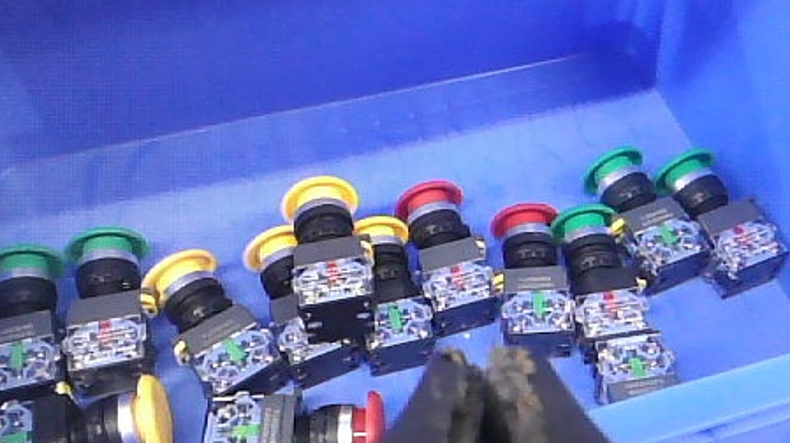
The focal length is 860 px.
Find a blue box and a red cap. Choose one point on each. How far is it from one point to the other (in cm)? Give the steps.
Blue box: pixel (387, 11), depth ≈ 49.2 cm
Red cap: pixel (438, 188), depth ≈ 46.5 cm
Difference across the image ≈ 10.6 cm
Depth difference = 49.2 - 46.5 = 2.7 cm
Distance = sqrt(difference across the image^2 + depth difference^2) = sqrt(10.6^2 + 2.7^2) = 10.9 cm
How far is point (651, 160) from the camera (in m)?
0.518
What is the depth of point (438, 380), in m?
0.101
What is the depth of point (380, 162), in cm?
51.2
